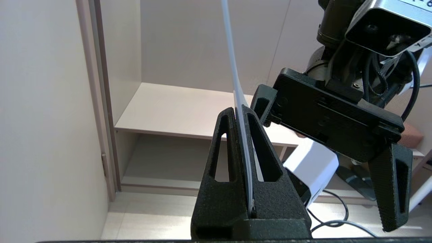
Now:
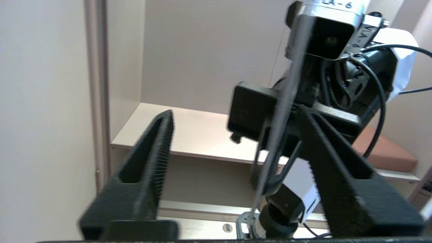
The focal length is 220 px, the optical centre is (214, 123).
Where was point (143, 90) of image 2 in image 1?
[142, 72]
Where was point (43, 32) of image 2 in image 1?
[31, 18]
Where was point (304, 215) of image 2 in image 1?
[308, 202]
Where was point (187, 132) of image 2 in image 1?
[190, 112]
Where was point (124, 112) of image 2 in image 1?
[125, 94]
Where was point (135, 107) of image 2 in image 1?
[136, 87]
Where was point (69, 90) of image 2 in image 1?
[67, 78]
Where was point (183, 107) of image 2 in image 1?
[185, 86]
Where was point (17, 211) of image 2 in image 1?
[28, 204]
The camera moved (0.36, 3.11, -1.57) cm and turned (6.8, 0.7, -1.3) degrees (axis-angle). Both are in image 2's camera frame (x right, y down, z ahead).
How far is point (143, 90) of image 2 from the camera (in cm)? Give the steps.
Same point in image 1: (142, 72)
Lens distortion: small
With the camera's turn undone = (142, 72) rotated by (-6.8, -0.7, 1.3) degrees = (141, 97)
Shift in y = 97 - 90 = 7 px, too small to triangulate
Estimated depth ≈ 126.8 cm
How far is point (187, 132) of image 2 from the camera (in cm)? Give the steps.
Same point in image 1: (190, 112)
Lens distortion: small
With the camera's turn undone = (190, 112) rotated by (-6.8, -0.7, 1.3) degrees = (187, 138)
Shift in y = 138 - 132 = 6 px, too small to triangulate
Estimated depth ≈ 110.4 cm
